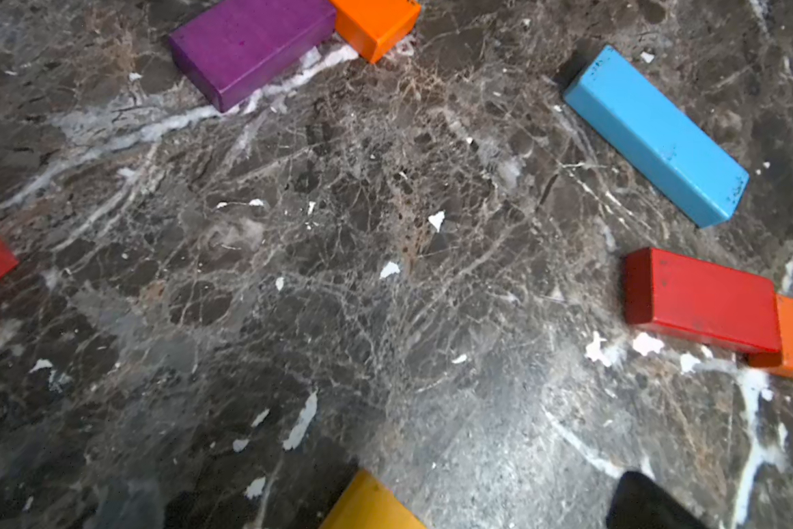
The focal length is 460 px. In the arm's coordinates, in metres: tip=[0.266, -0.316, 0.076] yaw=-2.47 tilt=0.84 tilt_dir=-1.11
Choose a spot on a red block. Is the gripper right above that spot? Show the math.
Red block: at (694, 300)
Spot straight below the gripper: (335, 462)
Gap right in the image ≈ 0.141 m
Gap up in the image ≈ 0.052 m
Image right, in the arm's axes = (cos(yaw), sin(yaw)) = (cos(-2.47), sin(-2.47)) = (-0.783, -0.622)
Image up, in the arm's axes = (-sin(yaw), cos(yaw)) = (0.622, -0.783)
Move = gap right · image right + gap up · image up = 0.141 · (-0.783, -0.622) + 0.052 · (0.622, -0.783) = (-0.078, -0.128) m
New position = tip + move = (0.266, -0.316) + (-0.078, -0.128) = (0.188, -0.444) m
Length of the move = √((-0.078)² + (-0.128)²) = 0.150 m
Lined up (within 0.02 m)? 0.150 ≥ 0.02, so no
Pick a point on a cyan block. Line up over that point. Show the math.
Cyan block: at (613, 95)
Spot straight below the gripper: (335, 462)
Gap right in the image ≈ 0.118 m
Gap up in the image ≈ 0.137 m
Image right, in the arm's axes = (cos(yaw), sin(yaw)) = (cos(-2.47), sin(-2.47)) = (-0.783, -0.622)
Image up, in the arm's axes = (-sin(yaw), cos(yaw)) = (0.622, -0.783)
Move = gap right · image right + gap up · image up = 0.118 · (-0.783, -0.622) + 0.137 · (0.622, -0.783) = (-0.007, -0.181) m
New position = tip + move = (0.266, -0.316) + (-0.007, -0.181) = (0.259, -0.497) m
Length of the move = √((-0.007)² + (-0.181)²) = 0.181 m
Lined up before moving (within 0.02 m)? 0.181 ≥ 0.02, so no
